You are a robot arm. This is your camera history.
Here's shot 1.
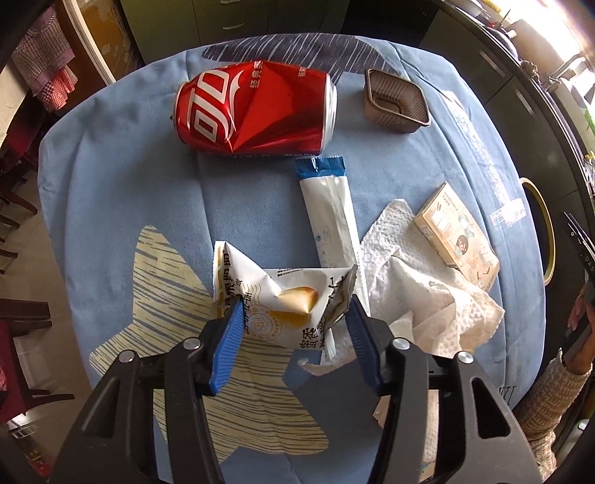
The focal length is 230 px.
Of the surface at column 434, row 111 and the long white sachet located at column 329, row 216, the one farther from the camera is the surface at column 434, row 111.
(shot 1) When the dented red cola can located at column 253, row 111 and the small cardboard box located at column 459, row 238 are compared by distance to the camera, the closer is the dented red cola can.
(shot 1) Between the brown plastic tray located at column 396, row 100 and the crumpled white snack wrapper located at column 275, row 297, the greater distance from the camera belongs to the brown plastic tray.
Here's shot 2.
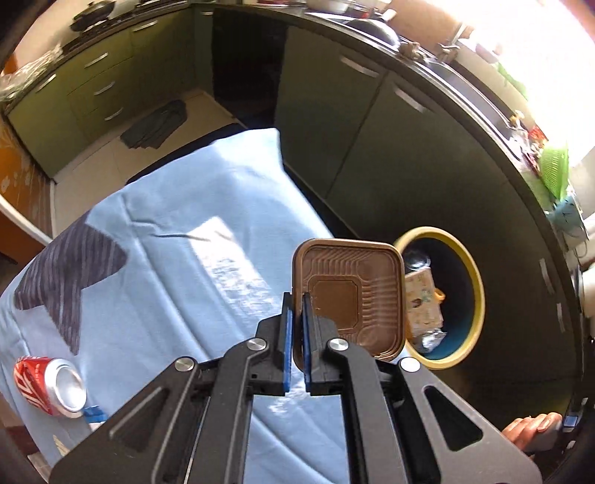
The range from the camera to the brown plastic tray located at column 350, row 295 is 13 cm.
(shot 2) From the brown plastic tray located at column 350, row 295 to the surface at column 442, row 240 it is 32 cm.
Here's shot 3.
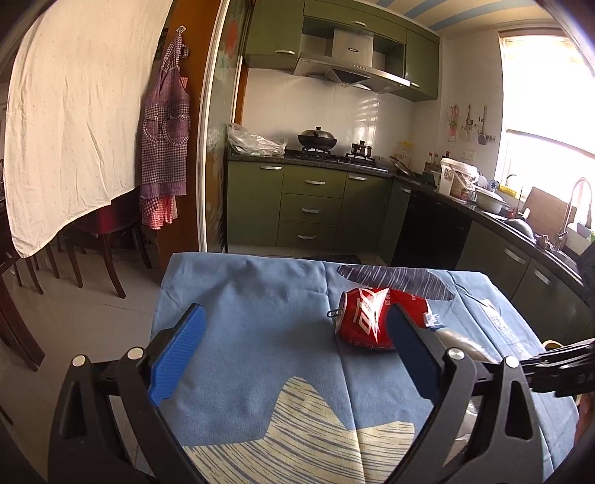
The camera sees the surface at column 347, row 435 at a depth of 15 cm.
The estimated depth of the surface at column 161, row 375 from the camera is 6 cm.
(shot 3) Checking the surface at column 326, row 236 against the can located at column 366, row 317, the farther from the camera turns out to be the surface at column 326, row 236.
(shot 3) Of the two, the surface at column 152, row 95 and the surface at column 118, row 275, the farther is the surface at column 118, row 275.
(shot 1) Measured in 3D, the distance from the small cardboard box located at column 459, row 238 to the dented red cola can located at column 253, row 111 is 19 cm.
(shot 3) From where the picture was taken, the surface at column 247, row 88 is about 172 cm away.
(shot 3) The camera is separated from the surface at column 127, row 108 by 64 cm.
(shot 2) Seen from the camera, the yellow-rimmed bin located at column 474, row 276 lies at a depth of 33 cm.
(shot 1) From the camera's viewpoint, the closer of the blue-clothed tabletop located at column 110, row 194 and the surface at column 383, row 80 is the blue-clothed tabletop located at column 110, row 194.
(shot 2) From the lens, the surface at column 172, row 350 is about 17 cm away.
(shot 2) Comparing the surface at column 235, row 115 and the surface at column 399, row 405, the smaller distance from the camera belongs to the surface at column 399, row 405.
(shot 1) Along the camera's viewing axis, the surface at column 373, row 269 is 16 cm out.
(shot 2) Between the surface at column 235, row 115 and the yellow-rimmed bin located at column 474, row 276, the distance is 137 cm.
